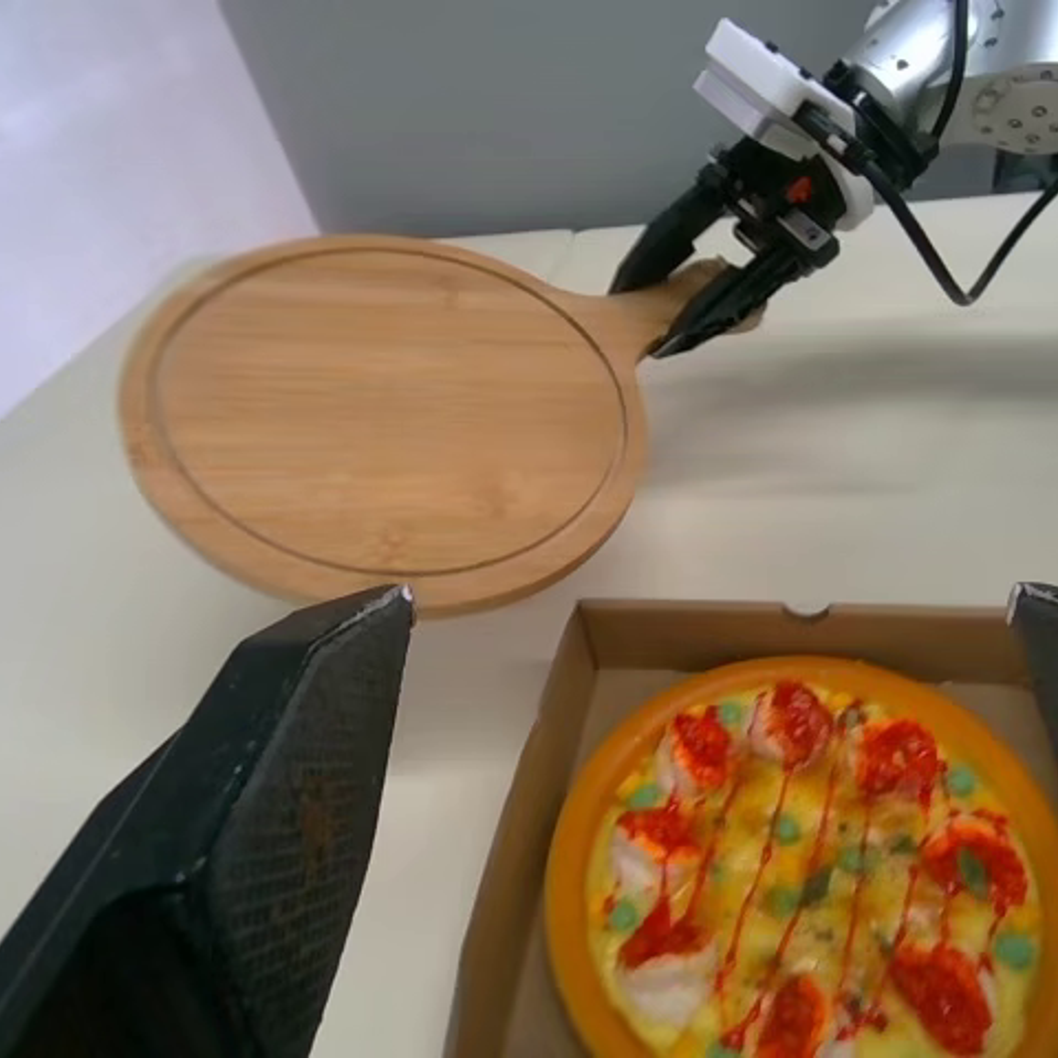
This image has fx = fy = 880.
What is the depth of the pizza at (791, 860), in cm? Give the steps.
Actual size ~ 14.0 cm
Edge pixels: (585, 860), (1032, 860)
Size in pixels = 1032 - 585 = 447 px
Distance = focal length * actual size / size in pixels = 880 * 14.0 / 447 = 27.6 cm
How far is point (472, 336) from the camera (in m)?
0.357
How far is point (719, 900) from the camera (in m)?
0.272
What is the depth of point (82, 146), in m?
0.699
